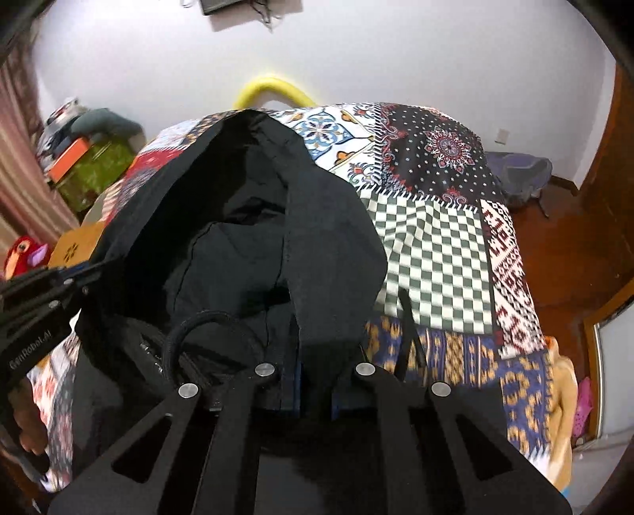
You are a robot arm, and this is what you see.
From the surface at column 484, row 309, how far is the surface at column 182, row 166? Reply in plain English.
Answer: The segment joining the surface at column 484, row 309 and the surface at column 182, row 166 has a length of 36.0 centimeters.
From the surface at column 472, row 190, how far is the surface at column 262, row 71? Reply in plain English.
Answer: The segment joining the surface at column 472, row 190 and the surface at column 262, row 71 has a length of 105.0 centimeters.
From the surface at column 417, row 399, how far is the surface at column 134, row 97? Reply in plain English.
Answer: The segment joining the surface at column 417, row 399 and the surface at column 134, row 97 has a length of 166.1 centimeters.
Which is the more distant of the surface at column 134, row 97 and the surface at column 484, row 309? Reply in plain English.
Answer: Comparing the surface at column 484, row 309 and the surface at column 134, row 97, the more distant object is the surface at column 134, row 97.
